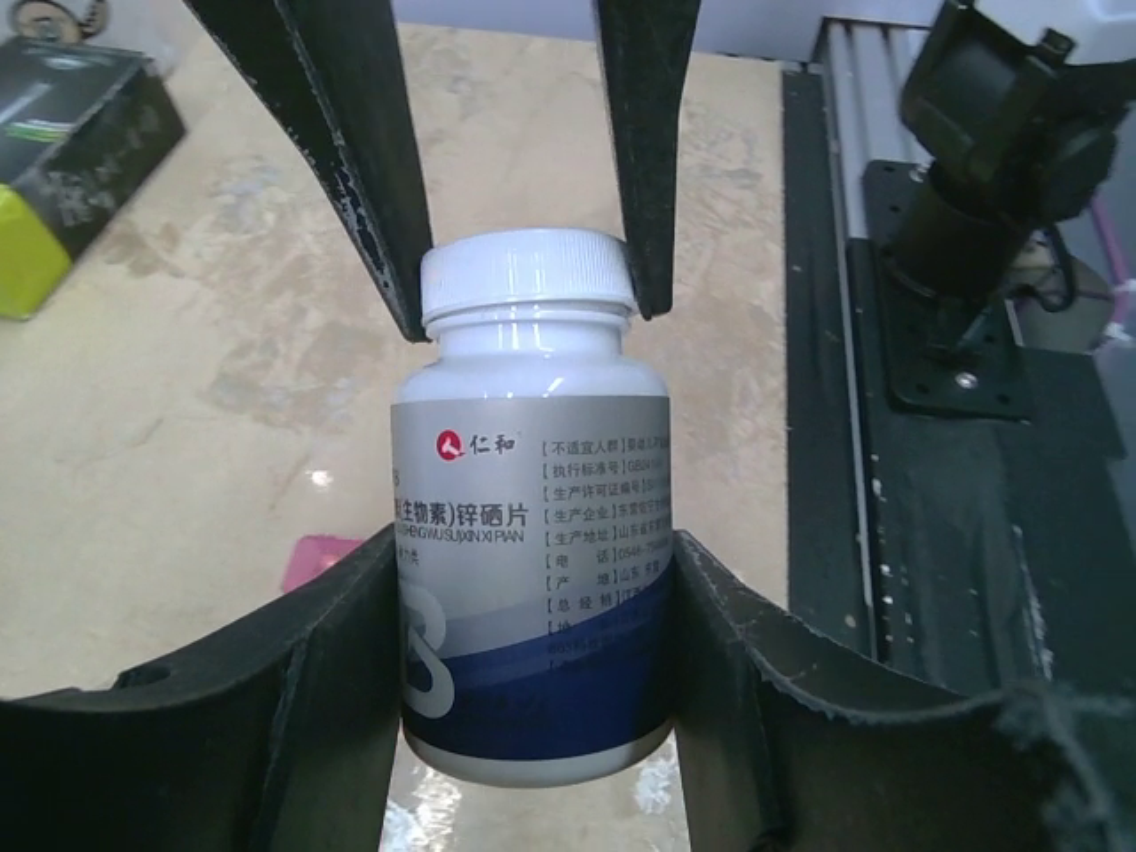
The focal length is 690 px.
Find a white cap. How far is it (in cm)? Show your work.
Position in the image: (528, 283)
Edges: (422, 280), (626, 268)
Apparent size = √((626 − 422)² + (280 − 268)²) = 204 px
Physical size ≈ 3.5 cm
Depth = focal length × physical size / apparent size = 690 × 3.5 / 204 = 11.8 cm
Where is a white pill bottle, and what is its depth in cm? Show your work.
Position in the image: (535, 535)
Edges: (527, 230), (536, 787)
Apparent size = √((536 − 527)² + (787 − 230)²) = 557 px
Physical size ≈ 8.7 cm
Depth = focal length × physical size / apparent size = 690 × 8.7 / 557 = 10.8 cm
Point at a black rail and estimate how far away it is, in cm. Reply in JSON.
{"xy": [994, 535], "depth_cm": 31.1}
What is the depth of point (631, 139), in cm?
10.5
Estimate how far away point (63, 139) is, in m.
0.381
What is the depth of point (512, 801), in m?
0.254
